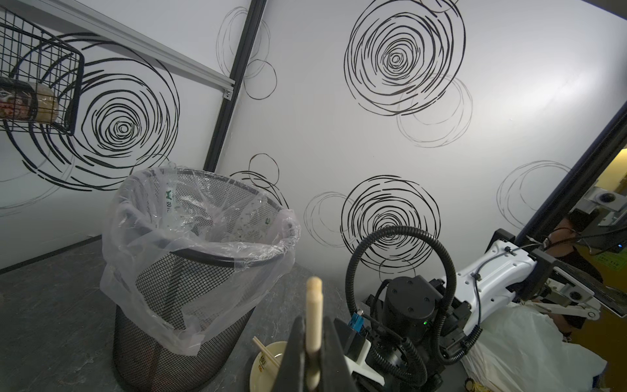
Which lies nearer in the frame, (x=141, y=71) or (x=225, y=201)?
(x=225, y=201)

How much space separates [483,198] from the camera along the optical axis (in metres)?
0.663

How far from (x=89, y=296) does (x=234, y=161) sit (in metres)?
0.520

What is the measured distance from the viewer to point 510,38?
57.7 cm

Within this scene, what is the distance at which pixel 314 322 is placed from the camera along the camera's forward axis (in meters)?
0.073

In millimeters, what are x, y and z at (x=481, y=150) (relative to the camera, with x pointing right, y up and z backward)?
(497, 131, -640)

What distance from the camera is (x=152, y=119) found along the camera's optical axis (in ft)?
1.800

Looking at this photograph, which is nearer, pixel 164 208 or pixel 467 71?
pixel 164 208

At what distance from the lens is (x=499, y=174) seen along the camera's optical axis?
0.641 m

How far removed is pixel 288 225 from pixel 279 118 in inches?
19.05

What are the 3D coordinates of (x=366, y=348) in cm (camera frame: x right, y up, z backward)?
(5.9, -15.0, -23.4)

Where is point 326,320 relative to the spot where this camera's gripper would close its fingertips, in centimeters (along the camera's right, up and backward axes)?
(0.6, 0.5, 0.8)

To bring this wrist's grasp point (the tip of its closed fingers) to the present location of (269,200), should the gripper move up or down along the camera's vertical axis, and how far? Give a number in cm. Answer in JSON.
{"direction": "up", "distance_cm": 4.6}

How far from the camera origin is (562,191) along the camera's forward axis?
0.605 metres

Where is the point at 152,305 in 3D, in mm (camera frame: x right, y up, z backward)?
(-180, -114, -248)

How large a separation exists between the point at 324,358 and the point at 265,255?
0.683ft

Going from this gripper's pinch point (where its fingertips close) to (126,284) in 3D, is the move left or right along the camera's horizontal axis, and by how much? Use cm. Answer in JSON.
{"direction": "left", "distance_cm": 19.1}

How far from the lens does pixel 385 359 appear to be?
0.268 metres

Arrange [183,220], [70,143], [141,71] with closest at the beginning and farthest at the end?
[183,220]
[70,143]
[141,71]

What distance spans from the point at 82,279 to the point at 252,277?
40.7 centimetres

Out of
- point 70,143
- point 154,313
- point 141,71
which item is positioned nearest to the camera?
point 154,313

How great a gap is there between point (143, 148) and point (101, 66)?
0.628ft

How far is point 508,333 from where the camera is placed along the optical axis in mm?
630

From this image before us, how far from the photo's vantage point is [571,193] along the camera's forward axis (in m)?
0.592

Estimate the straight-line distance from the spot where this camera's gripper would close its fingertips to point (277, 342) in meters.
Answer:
0.447

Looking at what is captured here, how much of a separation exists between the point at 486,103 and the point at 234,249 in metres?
0.751
